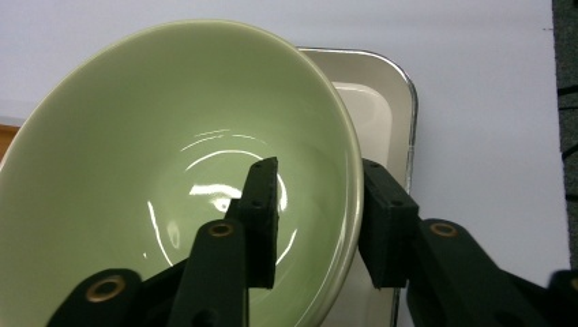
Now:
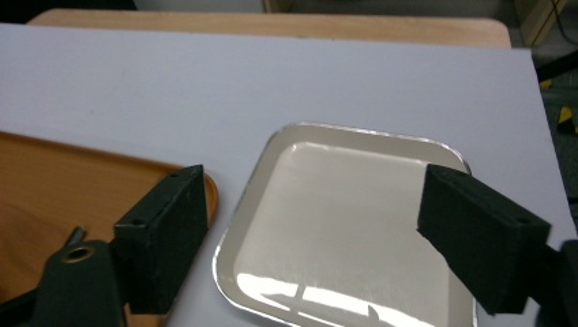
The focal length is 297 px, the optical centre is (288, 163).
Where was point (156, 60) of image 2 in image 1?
out of view
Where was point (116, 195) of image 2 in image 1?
out of view
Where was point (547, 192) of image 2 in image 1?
[531, 115]
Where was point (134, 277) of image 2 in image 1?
on the gripper
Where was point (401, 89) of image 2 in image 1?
out of view
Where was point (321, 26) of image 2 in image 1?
out of view
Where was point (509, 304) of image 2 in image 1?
on the gripper
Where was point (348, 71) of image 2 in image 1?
out of view
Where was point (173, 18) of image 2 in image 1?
out of view
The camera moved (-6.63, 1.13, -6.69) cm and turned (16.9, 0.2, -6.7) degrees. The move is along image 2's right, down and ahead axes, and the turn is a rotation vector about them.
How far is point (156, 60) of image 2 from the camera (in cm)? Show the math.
Same point in image 1: out of view, so can't triangulate
Depth by eye ≈ 37.7 cm
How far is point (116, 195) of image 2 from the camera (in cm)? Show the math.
Same point in image 1: out of view, so can't triangulate
Depth by eye ≈ 24.9 cm
